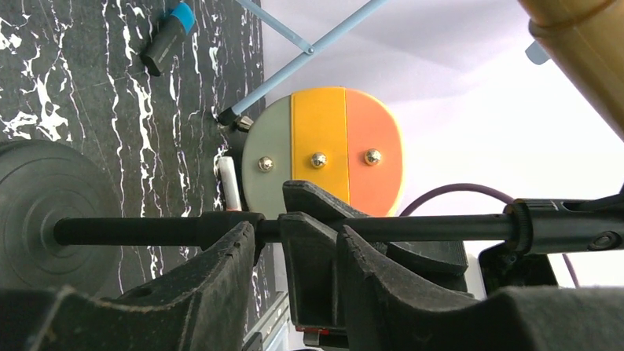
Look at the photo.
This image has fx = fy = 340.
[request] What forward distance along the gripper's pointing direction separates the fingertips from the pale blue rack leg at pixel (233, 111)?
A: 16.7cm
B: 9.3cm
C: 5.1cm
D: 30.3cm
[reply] D
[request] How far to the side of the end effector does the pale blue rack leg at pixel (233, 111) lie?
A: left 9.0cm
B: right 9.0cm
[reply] A
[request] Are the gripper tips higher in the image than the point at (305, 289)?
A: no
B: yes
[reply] B
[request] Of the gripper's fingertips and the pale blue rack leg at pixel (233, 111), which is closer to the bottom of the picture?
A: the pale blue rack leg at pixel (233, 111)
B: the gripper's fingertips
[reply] B
